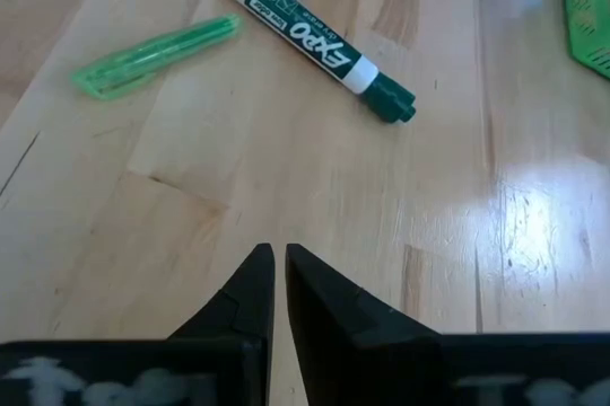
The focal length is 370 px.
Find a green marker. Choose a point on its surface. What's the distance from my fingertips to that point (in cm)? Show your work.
Where the fingertips would meet: at (287, 262), depth ≈ 10.9 cm
Green marker: at (294, 20), depth ≈ 18.1 cm
Forward = object depth - fingertip depth = 18.1 - 10.9 = 7.2 cm
Right of the fingertips ≈ 1.1 cm
Down from the fingertips ≈ -10.7 cm
Straight-line distance = √(forward² + right² + down²) = √(7.2² + 1.1² + (-10.7)²) = 12.9 cm
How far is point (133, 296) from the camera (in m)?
0.128
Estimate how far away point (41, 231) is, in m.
0.125
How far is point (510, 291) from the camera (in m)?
0.185
